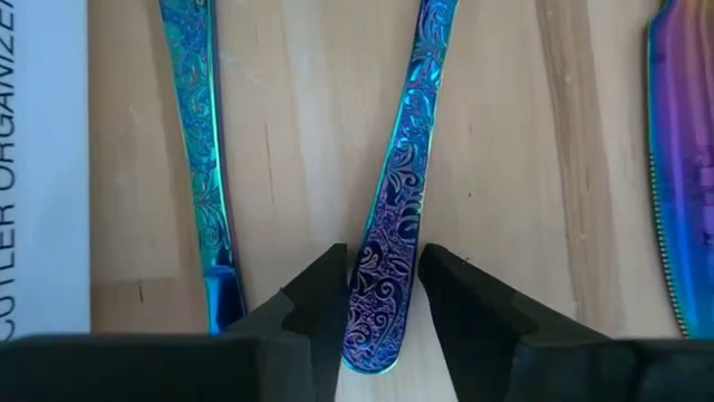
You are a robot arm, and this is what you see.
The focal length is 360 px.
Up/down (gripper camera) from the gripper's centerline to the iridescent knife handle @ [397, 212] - up
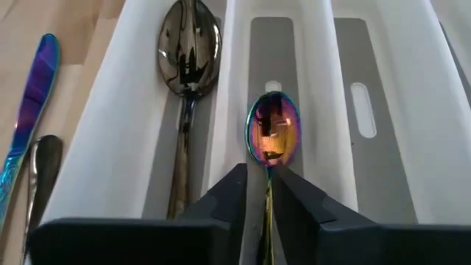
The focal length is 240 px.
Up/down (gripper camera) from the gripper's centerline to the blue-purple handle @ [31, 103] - up
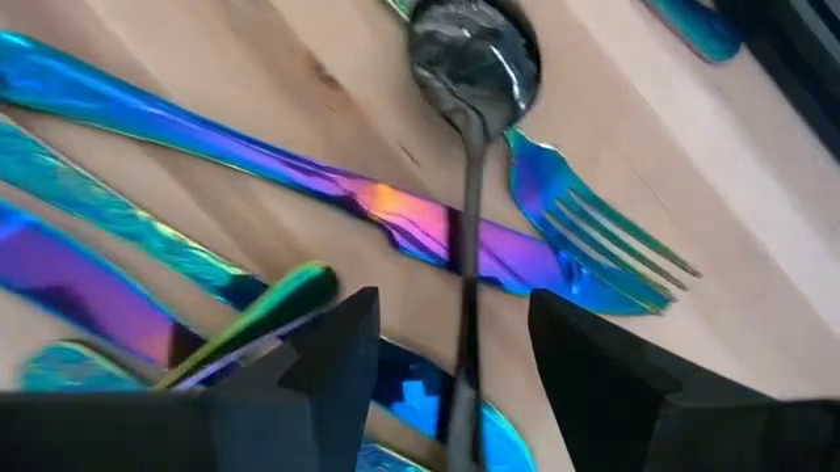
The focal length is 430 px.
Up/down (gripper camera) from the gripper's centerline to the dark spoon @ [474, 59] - up
